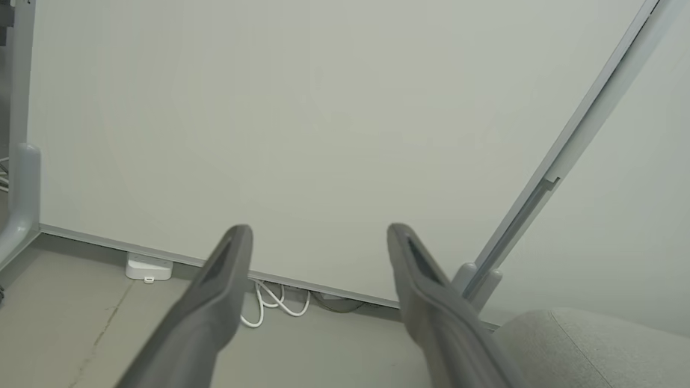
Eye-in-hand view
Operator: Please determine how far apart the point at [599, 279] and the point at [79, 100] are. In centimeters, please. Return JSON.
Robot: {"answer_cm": 124.9}
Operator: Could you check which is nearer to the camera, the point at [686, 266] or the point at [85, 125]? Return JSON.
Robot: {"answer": "point at [85, 125]"}
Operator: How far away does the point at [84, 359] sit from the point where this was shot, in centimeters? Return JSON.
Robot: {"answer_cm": 56.0}
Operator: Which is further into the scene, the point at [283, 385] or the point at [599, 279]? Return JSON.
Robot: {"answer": "point at [599, 279]"}
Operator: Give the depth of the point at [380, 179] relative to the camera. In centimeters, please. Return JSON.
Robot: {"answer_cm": 74.5}
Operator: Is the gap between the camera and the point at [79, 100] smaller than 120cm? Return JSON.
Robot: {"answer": true}
